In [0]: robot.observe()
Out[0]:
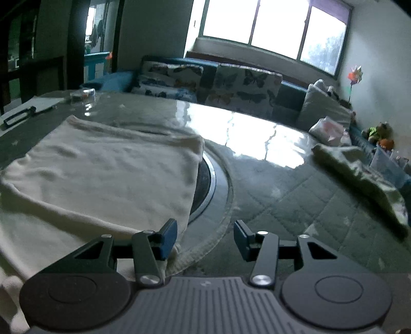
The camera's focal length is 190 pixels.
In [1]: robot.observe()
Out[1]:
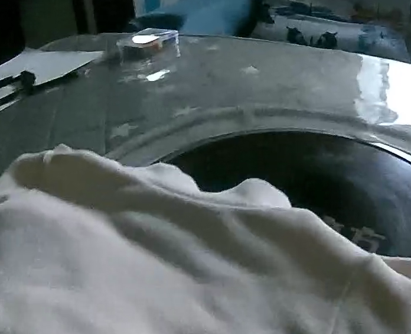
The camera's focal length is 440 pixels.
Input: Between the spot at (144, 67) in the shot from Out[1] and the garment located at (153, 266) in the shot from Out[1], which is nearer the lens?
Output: the garment located at (153, 266) in the shot from Out[1]
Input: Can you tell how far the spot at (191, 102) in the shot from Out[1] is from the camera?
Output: 0.421 m
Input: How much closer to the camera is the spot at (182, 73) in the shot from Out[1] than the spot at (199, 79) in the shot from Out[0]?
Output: 1.095 m
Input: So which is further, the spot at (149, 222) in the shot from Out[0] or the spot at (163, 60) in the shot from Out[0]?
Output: the spot at (163, 60) in the shot from Out[0]
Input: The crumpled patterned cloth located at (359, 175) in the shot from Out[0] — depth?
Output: 0.304 m
